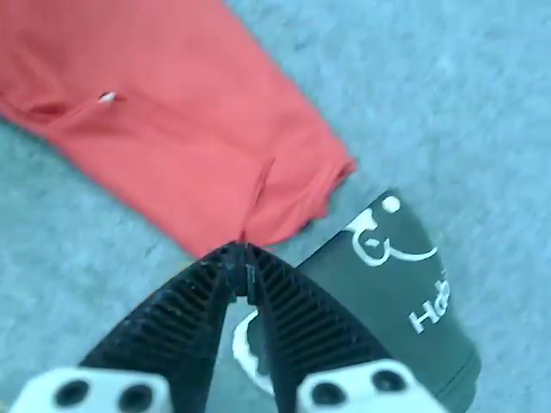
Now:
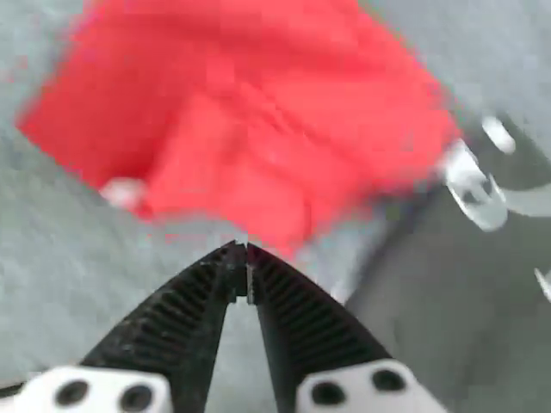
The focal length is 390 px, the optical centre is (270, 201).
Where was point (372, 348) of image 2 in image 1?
on the gripper
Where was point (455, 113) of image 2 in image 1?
[363, 188]
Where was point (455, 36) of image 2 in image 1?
[370, 131]
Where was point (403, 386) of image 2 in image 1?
on the gripper
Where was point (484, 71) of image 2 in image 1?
[387, 161]
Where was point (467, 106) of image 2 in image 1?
[372, 184]
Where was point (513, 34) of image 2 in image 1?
[410, 138]
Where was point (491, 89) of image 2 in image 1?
[390, 175]
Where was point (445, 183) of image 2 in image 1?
[350, 241]
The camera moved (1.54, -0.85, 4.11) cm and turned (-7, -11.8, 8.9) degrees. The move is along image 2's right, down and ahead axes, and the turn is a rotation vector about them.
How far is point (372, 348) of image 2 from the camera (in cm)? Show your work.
In image 1: it moves with the camera, so can't triangulate
Estimated depth ≈ 8.8 cm
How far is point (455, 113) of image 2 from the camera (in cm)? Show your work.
In image 1: (363, 188)
Lens distortion: small
With the camera's turn undone = (363, 188) rotated by (7, 11.8, -8.9) degrees = (448, 115)
Shift in x = 448 − 455 = -7 px, too small to triangulate
Estimated depth ≈ 23.0 cm
